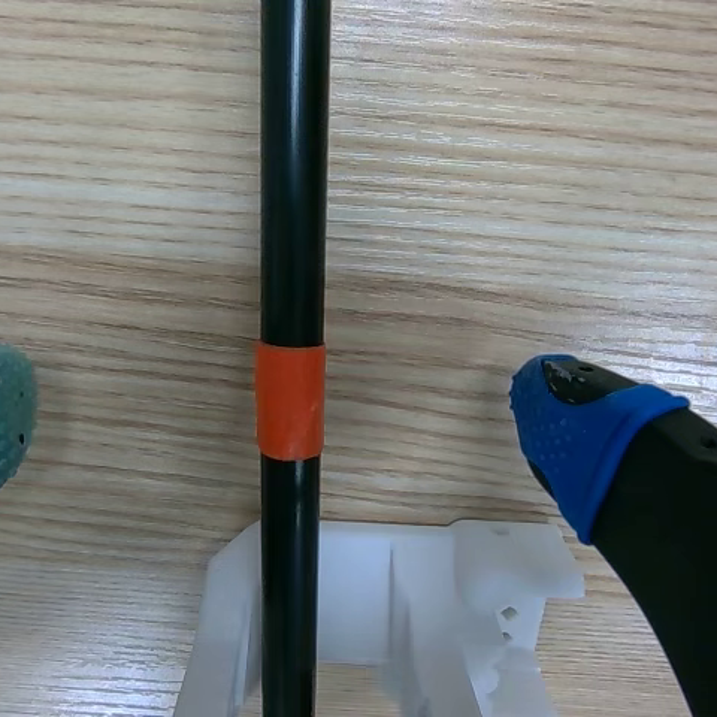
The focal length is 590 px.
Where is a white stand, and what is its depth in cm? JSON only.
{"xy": [423, 613], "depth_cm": 12.6}
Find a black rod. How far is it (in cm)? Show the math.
Location: (292, 299)
Edges: (259, 358), (323, 358)
Size in the image = 323 - 259 = 64 px
Real size ≈ 1.2 cm
Distance = focal length · real size / size in the image = 590 · 1.2 / 64 = 11.1 cm
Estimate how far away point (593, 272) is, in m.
0.128
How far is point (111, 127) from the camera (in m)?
0.118
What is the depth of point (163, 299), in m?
0.130
